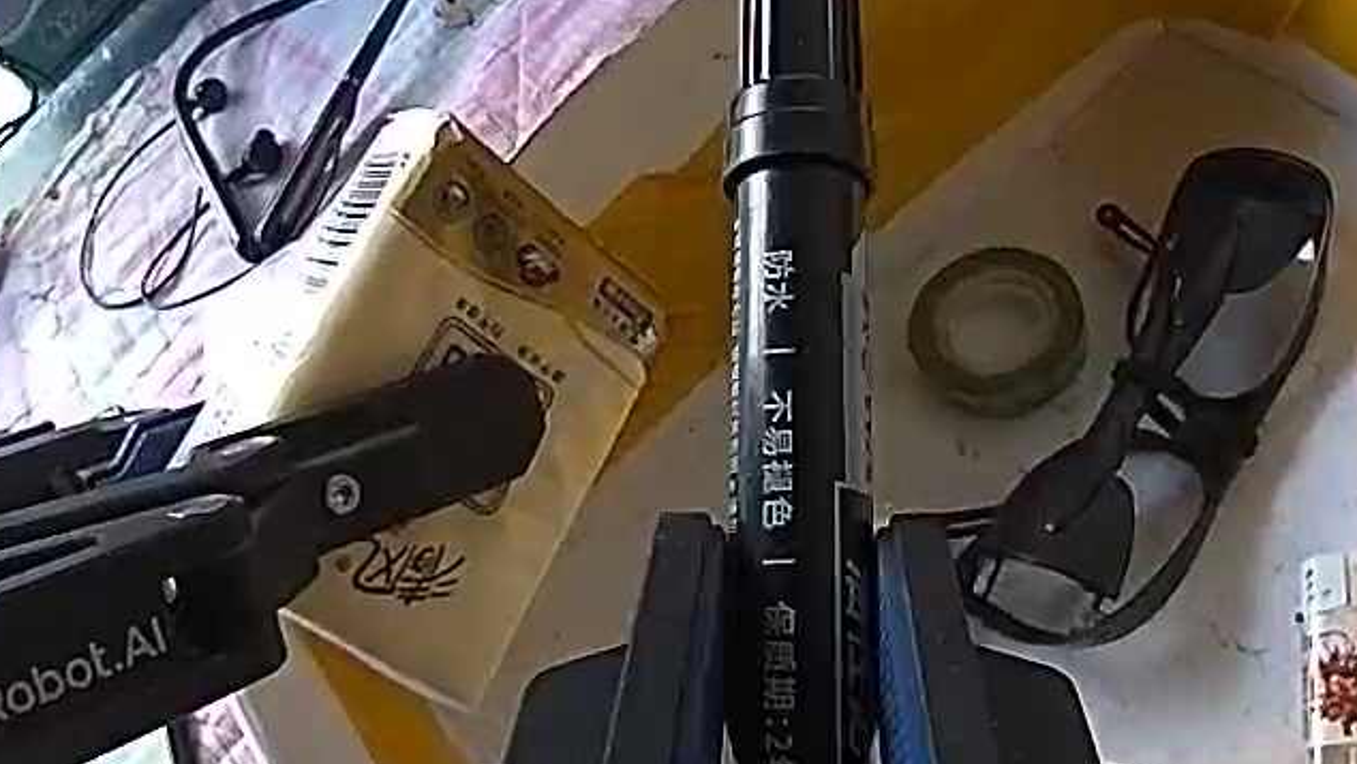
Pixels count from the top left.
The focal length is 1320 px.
Is the strip of image to the left of the tape roll narrower than the strip to its right?
Answer: No
To keep a napkin apart from the tape roll, which side of the photo, right or left, should it be placed on?
Answer: Left
